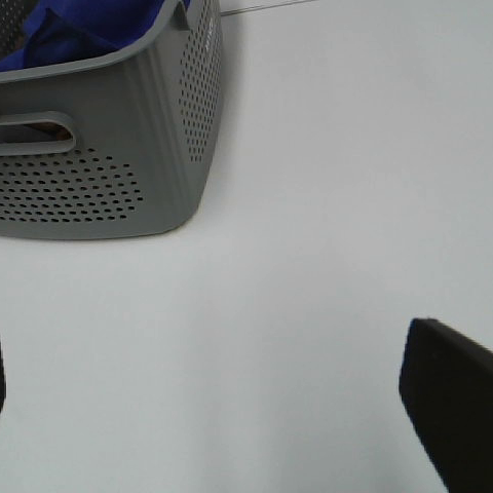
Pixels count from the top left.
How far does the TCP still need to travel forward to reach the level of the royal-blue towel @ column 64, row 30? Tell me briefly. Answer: Something like 409 mm.
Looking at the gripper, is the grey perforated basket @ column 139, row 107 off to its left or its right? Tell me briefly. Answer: Looks like left.
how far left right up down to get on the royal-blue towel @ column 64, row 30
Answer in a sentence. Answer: The offset is 123 mm left and 72 mm up.
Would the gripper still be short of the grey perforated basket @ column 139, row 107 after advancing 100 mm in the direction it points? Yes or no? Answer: yes
